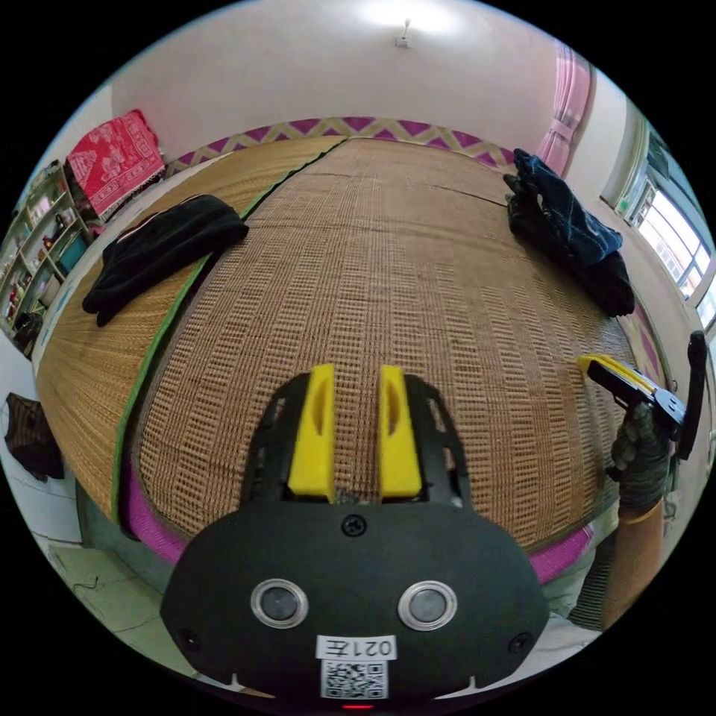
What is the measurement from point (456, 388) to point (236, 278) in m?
0.313

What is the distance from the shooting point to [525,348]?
0.220 m

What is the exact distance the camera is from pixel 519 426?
0.177 meters

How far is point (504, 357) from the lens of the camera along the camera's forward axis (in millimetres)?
214

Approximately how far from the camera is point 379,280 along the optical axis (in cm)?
25.8

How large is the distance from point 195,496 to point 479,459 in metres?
0.271

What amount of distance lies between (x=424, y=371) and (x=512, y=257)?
33.4 centimetres

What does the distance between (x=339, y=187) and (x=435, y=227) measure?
272mm

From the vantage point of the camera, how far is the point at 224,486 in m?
0.144

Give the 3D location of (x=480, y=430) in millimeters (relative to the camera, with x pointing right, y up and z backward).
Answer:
(116, -64, -177)

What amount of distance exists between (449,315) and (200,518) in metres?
0.344

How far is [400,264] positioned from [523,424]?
0.838 feet

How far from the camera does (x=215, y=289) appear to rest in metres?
0.242

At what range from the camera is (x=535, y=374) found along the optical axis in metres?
0.205

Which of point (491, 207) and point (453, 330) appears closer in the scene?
point (453, 330)

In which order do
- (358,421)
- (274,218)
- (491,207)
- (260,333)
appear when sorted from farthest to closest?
1. (491,207)
2. (274,218)
3. (260,333)
4. (358,421)

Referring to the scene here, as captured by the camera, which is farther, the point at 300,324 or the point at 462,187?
the point at 462,187

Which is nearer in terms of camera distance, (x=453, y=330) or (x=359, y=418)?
(x=359, y=418)

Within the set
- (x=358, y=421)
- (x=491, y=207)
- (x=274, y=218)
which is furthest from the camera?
(x=491, y=207)

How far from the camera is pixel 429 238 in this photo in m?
0.312

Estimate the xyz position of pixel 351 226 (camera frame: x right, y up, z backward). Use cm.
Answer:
(-1.6, 23.6, -31.6)

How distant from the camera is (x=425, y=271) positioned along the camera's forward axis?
0.270m

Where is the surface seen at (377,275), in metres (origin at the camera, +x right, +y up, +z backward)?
(0.022, 0.116, -0.262)
